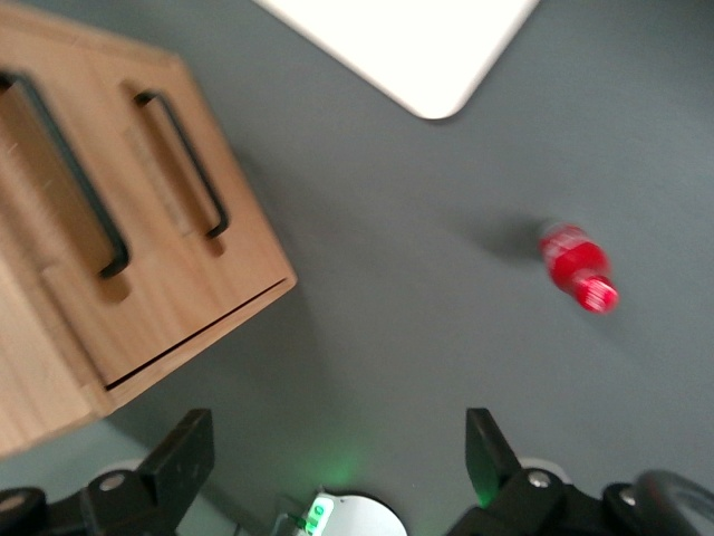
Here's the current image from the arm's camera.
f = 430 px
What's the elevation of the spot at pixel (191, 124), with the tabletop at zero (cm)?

5.6 centimetres

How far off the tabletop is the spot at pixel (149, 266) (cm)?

23.0 centimetres

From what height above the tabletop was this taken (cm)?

53.2 centimetres

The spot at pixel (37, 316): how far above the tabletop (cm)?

33.7 centimetres

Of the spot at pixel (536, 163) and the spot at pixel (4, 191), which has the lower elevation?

The spot at pixel (536, 163)

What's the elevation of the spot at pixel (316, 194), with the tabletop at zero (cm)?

0.0 centimetres

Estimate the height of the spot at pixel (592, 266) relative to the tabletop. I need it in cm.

13.5 centimetres

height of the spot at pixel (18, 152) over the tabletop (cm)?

28.8 centimetres

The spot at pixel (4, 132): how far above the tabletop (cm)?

28.9 centimetres

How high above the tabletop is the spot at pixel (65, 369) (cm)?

33.9 centimetres

